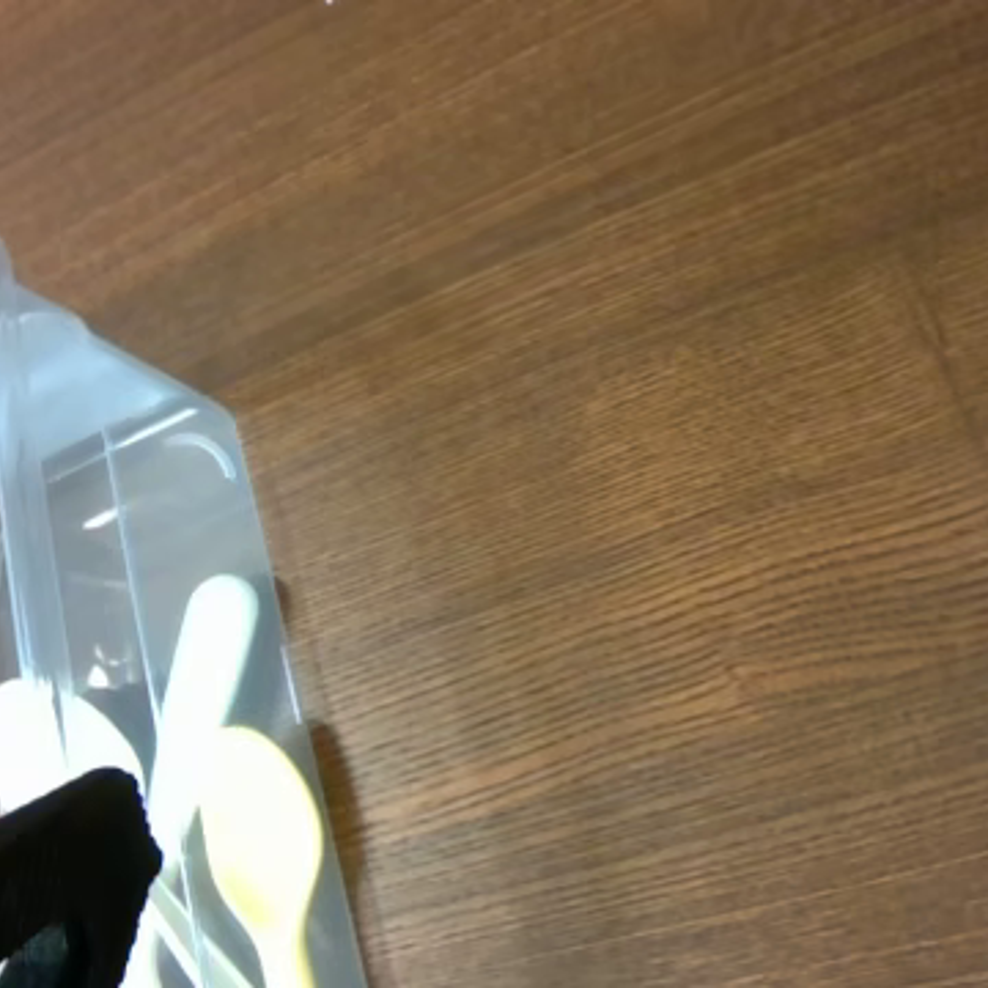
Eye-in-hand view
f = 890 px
Tell me whether the pale yellow utensil at pixel (253, 797) sits left of the fingers. Answer: Yes
Find the depth of the pale yellow utensil at pixel (253, 797). Answer: The depth is 23.6 centimeters.
